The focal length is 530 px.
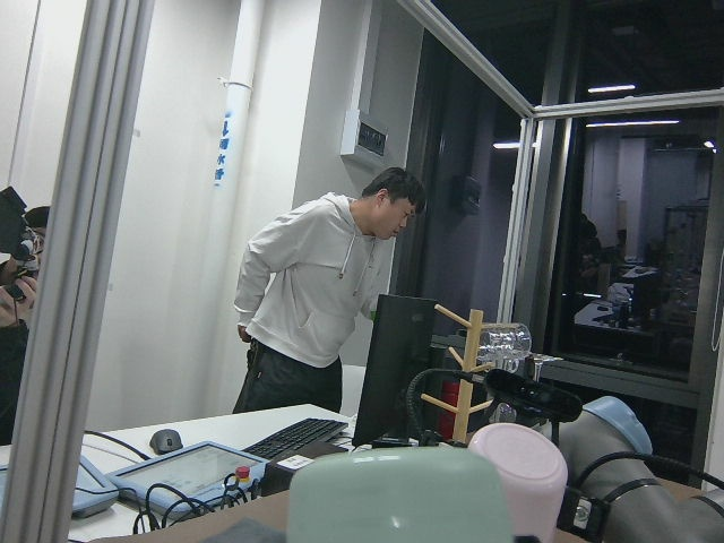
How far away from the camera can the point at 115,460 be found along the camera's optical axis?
115.2 cm

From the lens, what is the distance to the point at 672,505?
49.0cm

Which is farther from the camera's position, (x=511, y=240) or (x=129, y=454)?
(x=511, y=240)

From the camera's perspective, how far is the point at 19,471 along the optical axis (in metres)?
0.532

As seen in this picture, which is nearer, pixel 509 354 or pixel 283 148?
pixel 509 354

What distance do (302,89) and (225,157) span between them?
1.674ft

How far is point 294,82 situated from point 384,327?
74.39 inches

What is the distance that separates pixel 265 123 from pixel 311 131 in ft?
0.853

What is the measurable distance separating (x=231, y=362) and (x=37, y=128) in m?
1.382

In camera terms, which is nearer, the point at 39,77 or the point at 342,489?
the point at 342,489

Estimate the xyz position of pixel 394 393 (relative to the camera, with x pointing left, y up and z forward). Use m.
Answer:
(-0.074, -0.276, 1.224)

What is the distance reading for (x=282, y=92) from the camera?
2642 mm

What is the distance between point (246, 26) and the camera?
2.634 m

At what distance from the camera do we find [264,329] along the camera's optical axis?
198.6cm

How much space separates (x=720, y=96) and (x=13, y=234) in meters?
1.628

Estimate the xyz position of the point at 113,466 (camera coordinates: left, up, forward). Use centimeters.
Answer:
(52.8, -40.8, 111.4)

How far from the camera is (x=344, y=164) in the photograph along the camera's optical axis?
9.386 ft

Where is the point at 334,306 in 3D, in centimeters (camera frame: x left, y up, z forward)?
(10.9, -12.1, 202.1)

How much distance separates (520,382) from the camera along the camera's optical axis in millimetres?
499

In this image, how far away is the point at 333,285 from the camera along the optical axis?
1.989 m

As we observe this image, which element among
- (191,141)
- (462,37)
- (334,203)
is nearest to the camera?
(462,37)

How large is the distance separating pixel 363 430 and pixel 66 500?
0.624 metres

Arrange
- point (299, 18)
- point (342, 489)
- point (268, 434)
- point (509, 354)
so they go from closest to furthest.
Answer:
point (342, 489), point (509, 354), point (268, 434), point (299, 18)
